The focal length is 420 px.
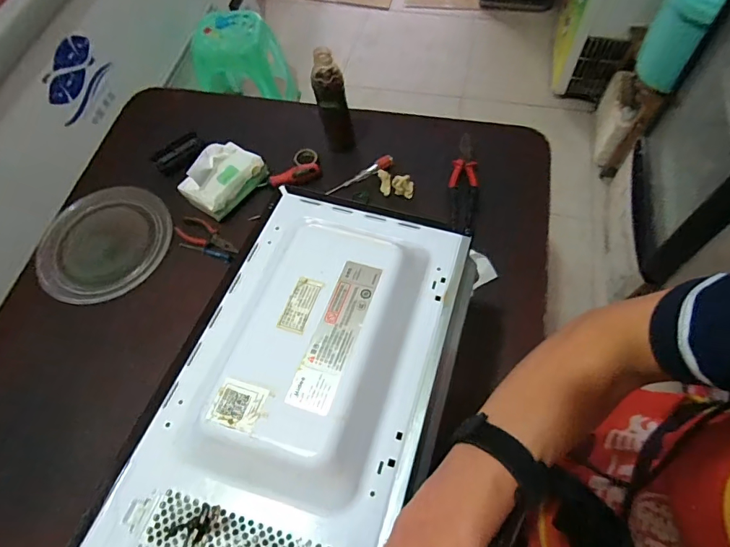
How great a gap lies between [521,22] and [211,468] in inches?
99.46

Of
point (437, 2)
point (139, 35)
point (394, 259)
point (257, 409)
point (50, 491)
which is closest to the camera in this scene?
point (257, 409)

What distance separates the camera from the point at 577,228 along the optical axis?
1.630 metres

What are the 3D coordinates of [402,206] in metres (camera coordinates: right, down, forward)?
(0.076, -0.131, 0.825)

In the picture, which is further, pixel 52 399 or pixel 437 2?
pixel 437 2

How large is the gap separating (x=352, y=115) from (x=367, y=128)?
4.7 cm

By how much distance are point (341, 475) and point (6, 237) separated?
4.739 ft

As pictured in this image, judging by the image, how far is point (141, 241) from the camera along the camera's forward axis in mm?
882

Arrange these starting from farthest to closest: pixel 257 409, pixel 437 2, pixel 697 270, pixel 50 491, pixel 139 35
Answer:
pixel 437 2
pixel 139 35
pixel 697 270
pixel 50 491
pixel 257 409

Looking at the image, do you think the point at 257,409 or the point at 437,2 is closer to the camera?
the point at 257,409

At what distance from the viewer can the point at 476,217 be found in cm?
79.9

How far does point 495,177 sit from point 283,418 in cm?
65.4

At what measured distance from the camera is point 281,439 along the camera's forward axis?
0.338 m

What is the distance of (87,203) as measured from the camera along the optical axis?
899 mm

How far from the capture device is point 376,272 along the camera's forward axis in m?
0.407

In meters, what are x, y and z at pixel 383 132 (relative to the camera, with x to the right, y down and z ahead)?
(0.042, -0.295, 0.884)

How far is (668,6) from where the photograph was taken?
1227 mm

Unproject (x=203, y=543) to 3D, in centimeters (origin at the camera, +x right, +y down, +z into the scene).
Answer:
(-12.2, 20.6, 33.3)

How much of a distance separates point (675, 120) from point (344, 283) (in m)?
1.463

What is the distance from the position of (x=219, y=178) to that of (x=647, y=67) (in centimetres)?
137.9

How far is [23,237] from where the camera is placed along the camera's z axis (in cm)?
134.5

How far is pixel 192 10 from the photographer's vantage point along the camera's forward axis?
1.759 metres

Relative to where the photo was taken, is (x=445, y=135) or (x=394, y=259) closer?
(x=394, y=259)
